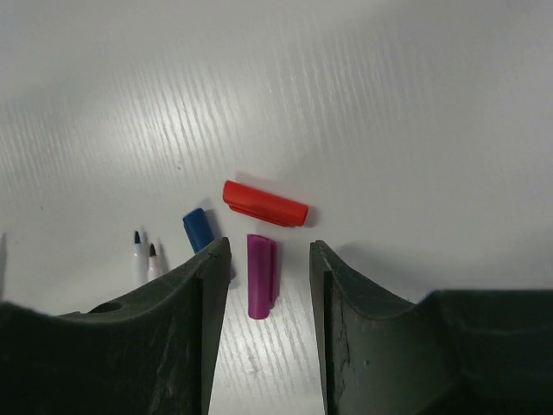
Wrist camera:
What gripper opening do I need for the purple cap near x=263, y=283 in metres? Leave out the unit. 0.015
What gripper opening do I need for the red cap near x=252, y=202 in metres? Leave out the unit. 0.013
Roughly how long would you say the purple cap near x=263, y=283 is in metres? Leave out the unit. 0.041
Which one is more distant from the lens: the red cap near x=252, y=202 or the pen near x=154, y=270? pen
please estimate depth for the blue cap near x=196, y=225
Give it in metres. Leave out the unit. 0.172
